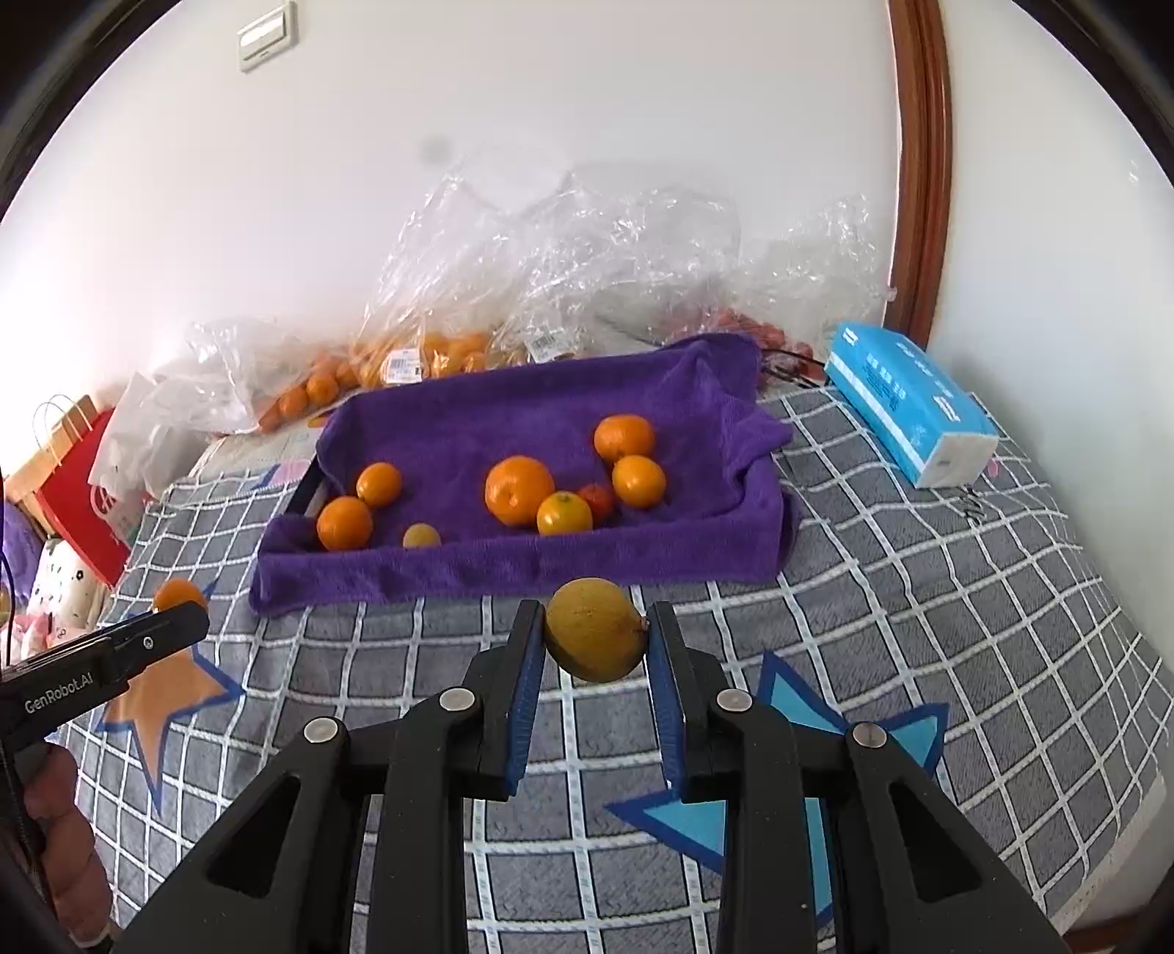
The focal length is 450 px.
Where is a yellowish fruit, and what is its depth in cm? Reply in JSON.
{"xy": [596, 630], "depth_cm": 10.3}
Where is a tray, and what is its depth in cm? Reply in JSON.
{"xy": [514, 569], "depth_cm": 23.8}
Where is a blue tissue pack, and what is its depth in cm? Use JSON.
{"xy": [910, 404], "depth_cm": 26.4}
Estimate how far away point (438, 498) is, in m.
0.310
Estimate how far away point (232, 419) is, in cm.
38.7
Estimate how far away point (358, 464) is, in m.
0.347
